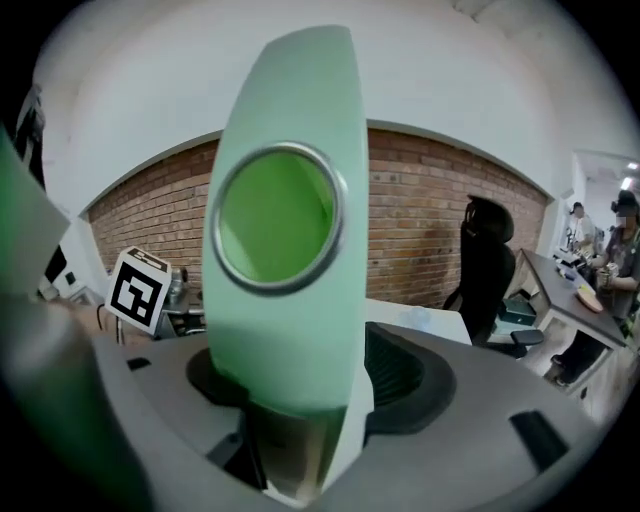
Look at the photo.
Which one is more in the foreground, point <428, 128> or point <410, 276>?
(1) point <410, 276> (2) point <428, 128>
(2) point <428, 128>
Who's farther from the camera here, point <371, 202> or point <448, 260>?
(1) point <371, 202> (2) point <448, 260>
(2) point <448, 260>
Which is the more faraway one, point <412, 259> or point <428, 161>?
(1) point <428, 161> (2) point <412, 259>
(2) point <412, 259>
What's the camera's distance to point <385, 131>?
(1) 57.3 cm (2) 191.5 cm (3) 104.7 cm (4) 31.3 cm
(1) 57.3 cm
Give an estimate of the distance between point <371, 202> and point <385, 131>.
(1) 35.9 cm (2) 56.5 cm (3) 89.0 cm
(1) 35.9 cm
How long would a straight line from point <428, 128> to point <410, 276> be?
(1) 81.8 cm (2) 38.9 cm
(1) 81.8 cm
